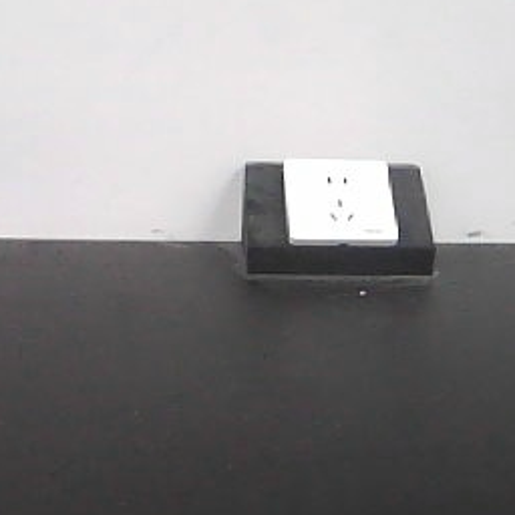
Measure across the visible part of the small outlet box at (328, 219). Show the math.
Physical size ≈ 14.5 cm
Endpoints: (244, 219), (429, 219)
Size in pixels = 429 − 244 = 185 px
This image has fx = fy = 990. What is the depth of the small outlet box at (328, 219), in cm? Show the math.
Depth = focal length × physical size / size in pixels = 990 × 14.5 / 185 = 77.6 cm
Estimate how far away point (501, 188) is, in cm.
83.6
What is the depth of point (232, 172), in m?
0.815
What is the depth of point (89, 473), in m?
0.475
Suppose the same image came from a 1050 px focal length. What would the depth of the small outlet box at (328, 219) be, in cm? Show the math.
Depth = focal length × physical size / size in pixels = 1050 × 14.5 / 185 = 82.3 cm
